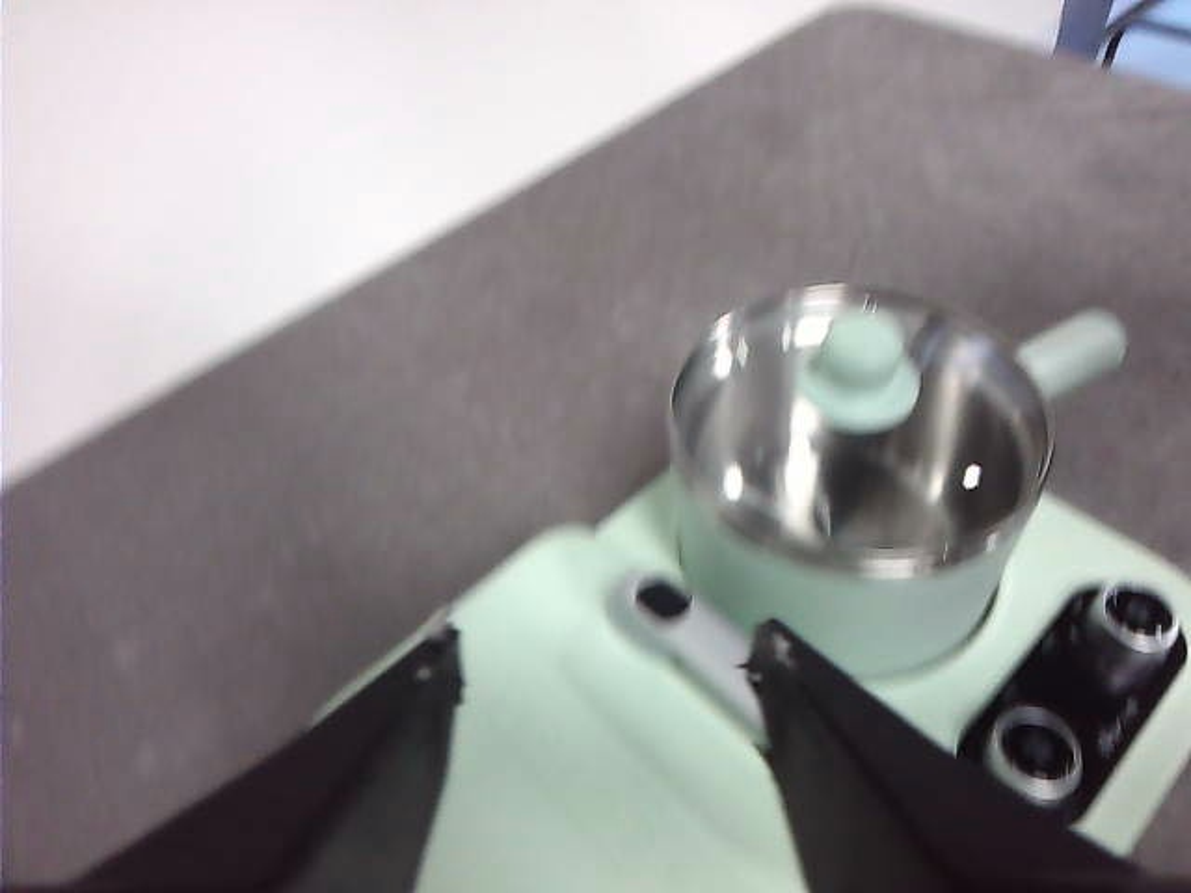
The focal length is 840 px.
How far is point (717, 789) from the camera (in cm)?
31.7
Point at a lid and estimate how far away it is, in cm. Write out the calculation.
Pixel: (903, 395)
Edge pixels: (674, 388), (1047, 468)
Size in the image = √((1047 − 674)² + (468 − 388)²) = 381 px
Real size ≈ 15.5 cm
Distance = focal length × real size / size in the image = 840 × 15.5 / 381 = 34.2 cm
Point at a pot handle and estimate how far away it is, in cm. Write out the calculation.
Pixel: (1082, 348)
Edge pixels: (1060, 324), (1089, 380)
Size in the image = √((1089 − 1060)² + (380 − 324)²) = 63 px
Real size ≈ 3.2 cm
Distance = focal length × real size / size in the image = 840 × 3.2 / 63 = 42.7 cm
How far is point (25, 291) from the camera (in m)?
0.545
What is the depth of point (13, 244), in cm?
52.7
